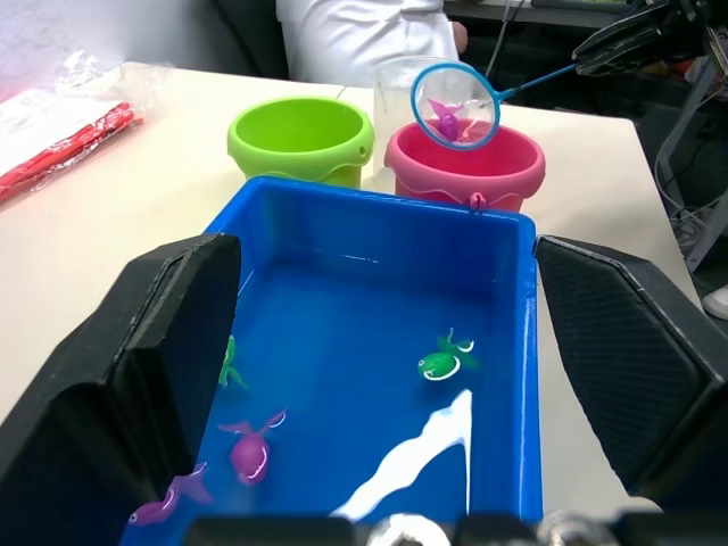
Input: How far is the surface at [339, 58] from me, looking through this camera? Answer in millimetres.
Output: Around 831 mm
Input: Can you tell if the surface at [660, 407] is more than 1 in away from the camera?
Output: Yes
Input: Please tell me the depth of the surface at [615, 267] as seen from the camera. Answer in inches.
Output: Around 2.8 in
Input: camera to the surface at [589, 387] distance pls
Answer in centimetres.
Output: Around 7.7 cm
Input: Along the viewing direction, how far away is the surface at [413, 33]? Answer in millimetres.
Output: Around 822 mm
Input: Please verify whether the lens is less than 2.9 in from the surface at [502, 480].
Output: No
